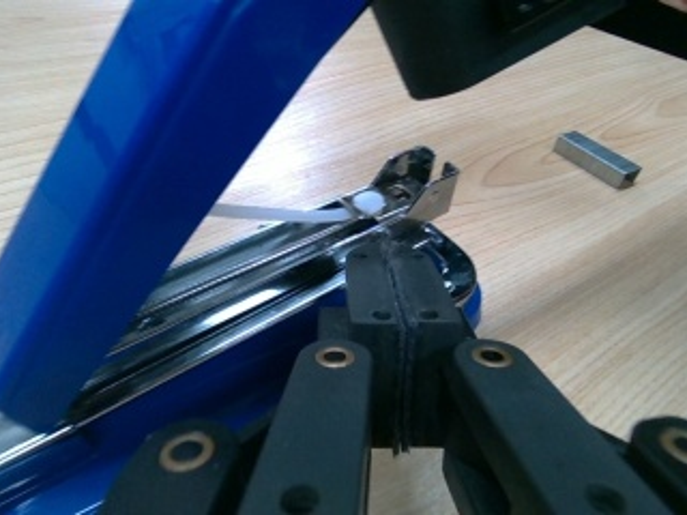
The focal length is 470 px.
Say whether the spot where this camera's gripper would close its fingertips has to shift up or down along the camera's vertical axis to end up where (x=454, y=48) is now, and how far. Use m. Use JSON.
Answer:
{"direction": "up", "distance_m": 0.043}

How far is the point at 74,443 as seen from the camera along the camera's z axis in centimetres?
8.5

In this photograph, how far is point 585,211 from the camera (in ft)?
0.61

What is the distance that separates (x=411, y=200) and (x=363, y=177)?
89mm

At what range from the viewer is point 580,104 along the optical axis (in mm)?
266

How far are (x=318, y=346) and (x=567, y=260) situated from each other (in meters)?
0.12

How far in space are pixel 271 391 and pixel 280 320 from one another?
0.02 m

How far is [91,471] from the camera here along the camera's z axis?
84mm

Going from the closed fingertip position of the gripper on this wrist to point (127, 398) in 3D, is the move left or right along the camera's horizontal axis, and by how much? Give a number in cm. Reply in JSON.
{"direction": "left", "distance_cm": 4.9}

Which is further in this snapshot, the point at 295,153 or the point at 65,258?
the point at 295,153

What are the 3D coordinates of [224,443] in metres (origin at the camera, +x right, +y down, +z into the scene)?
(-0.014, 0.022, 0.054)

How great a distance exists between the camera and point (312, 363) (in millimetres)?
67

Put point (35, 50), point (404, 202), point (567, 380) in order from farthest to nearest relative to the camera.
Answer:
point (35, 50)
point (567, 380)
point (404, 202)

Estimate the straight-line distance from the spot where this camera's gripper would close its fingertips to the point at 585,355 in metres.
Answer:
0.07

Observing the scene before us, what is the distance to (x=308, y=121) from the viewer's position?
0.730 ft

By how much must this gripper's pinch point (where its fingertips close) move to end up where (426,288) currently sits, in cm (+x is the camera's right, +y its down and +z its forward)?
(0.7, -0.2, -3.0)

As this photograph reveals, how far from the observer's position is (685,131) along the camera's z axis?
0.25 meters

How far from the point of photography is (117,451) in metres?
0.08

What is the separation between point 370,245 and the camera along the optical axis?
0.327ft

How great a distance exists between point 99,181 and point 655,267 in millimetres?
177

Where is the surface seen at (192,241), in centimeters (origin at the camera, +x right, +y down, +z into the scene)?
(-5.1, -0.5, 15.4)

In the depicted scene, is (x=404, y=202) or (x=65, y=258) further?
(x=404, y=202)

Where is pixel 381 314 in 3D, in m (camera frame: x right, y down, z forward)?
(0.006, 0.009, 0.077)

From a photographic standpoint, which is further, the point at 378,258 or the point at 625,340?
the point at 625,340

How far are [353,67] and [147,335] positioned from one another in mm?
230

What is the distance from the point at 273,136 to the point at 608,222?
5.65 inches

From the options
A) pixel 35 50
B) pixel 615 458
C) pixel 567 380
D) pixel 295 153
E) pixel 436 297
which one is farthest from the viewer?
pixel 35 50
